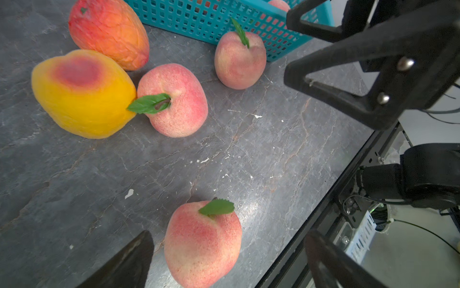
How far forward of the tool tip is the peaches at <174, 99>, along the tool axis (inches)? about 4.3 in
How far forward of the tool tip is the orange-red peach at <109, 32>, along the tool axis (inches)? about 5.1 in
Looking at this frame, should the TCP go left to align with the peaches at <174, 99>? yes
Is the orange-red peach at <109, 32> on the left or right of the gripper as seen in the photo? left
